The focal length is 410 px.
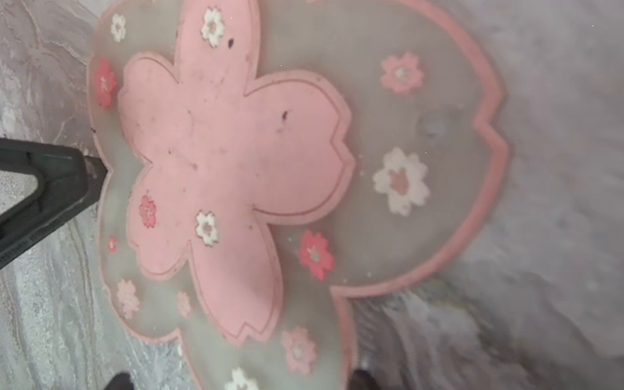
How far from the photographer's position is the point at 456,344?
91mm

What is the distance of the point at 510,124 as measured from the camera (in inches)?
3.18

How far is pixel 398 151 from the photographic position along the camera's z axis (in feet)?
0.304

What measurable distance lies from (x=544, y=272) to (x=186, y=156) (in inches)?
3.84

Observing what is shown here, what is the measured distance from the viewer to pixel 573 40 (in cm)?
7.5

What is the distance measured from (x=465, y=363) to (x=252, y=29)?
88 millimetres

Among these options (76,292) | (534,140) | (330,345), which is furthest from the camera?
(76,292)

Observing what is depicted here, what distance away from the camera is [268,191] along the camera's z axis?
0.372 ft

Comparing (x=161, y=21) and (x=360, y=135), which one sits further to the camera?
(x=161, y=21)

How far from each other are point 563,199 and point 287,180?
0.057m

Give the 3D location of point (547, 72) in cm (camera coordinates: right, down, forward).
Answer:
(3.9, -2.0, 7.7)

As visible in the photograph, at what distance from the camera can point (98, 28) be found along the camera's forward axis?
158 mm

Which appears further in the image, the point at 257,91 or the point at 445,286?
the point at 257,91

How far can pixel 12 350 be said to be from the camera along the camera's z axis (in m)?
0.248

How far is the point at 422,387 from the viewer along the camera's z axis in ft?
0.314

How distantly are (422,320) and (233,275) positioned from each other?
55 mm

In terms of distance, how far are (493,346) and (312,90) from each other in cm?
6.2

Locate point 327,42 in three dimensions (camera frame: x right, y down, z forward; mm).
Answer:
(3, -34, 99)

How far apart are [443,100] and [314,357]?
6.6 centimetres

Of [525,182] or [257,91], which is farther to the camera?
[257,91]

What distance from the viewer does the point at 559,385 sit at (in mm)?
82

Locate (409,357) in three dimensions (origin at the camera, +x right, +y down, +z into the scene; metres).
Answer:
(0.019, 0.032, 0.096)

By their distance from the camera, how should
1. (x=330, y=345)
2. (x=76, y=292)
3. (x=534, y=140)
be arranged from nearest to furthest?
(x=534, y=140)
(x=330, y=345)
(x=76, y=292)
